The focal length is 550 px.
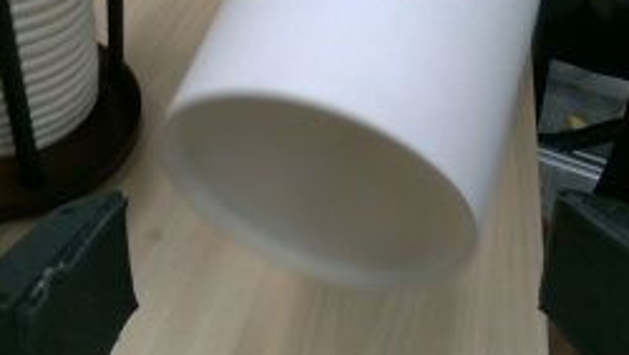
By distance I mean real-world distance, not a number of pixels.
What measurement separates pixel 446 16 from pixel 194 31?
0.224 metres

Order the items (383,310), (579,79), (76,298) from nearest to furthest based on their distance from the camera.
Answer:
(76,298) → (383,310) → (579,79)

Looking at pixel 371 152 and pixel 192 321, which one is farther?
pixel 192 321

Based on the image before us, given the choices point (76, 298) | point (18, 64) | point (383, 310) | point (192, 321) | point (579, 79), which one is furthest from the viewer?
point (579, 79)

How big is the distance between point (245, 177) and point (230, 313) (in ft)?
0.319

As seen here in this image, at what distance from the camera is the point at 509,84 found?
9.4 centimetres

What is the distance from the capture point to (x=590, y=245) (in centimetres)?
8.4

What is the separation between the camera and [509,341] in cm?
20.3

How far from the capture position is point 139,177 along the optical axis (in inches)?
8.37

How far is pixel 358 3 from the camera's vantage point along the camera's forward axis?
0.083 meters

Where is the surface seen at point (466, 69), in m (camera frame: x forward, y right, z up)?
(0.085, 0.023, 0.017)

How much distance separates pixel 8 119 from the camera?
178mm

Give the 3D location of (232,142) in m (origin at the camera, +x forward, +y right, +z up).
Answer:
(0.091, -0.014, 0.006)

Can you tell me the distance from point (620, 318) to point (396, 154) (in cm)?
3.8

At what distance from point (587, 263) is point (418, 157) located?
32 mm

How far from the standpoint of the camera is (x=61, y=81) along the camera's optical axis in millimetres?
186

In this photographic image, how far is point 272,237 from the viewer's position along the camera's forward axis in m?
0.110

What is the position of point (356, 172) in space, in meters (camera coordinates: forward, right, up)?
(0.089, 0.007, 0.001)

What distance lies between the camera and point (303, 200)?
10.0 centimetres

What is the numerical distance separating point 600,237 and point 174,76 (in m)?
0.215

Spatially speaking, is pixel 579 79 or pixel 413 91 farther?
pixel 579 79

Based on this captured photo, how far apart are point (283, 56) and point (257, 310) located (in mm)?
125

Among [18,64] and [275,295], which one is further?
[275,295]
